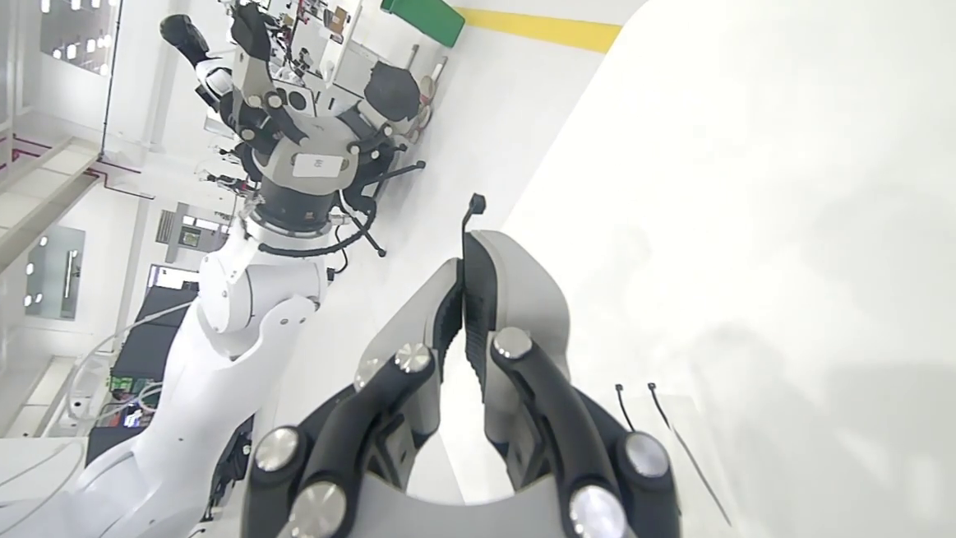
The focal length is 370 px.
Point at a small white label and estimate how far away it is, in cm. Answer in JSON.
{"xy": [318, 164], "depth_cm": 28.8}
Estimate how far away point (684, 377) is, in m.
0.284
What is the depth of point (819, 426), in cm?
22.1
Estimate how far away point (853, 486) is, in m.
0.204
